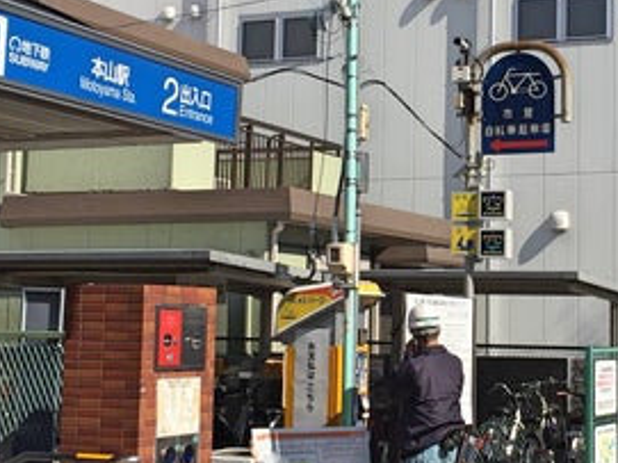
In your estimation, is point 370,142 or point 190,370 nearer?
point 190,370

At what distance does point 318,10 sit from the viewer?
1035 inches

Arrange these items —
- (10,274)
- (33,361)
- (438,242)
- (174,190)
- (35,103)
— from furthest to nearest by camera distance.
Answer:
(438,242) → (174,190) → (10,274) → (33,361) → (35,103)

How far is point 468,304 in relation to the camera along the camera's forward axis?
11.7 metres

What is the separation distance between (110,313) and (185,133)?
49.8 inches

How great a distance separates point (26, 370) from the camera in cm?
1244

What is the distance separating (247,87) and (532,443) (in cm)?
1550

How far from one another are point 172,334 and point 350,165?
423 centimetres

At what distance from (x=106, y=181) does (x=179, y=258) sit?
7.56 metres

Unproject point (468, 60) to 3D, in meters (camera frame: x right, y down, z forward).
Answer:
(1.47, -1.58, 12.31)

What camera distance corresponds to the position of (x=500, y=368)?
15228 mm

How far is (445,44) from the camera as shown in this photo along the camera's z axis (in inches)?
986

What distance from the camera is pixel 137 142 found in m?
9.61

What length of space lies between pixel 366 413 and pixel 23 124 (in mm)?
5261

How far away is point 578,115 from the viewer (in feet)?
78.2

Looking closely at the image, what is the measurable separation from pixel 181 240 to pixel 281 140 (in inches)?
93.2

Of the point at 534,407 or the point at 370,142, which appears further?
the point at 370,142

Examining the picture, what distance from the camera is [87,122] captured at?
8900mm

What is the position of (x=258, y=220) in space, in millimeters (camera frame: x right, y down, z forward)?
(-678, -158, 18701)

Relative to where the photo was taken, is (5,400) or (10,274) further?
(10,274)

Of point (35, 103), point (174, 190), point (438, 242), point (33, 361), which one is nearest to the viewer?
point (35, 103)

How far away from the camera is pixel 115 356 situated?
8479 millimetres

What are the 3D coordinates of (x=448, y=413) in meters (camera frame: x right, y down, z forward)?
(0.93, 1.22, 8.94)
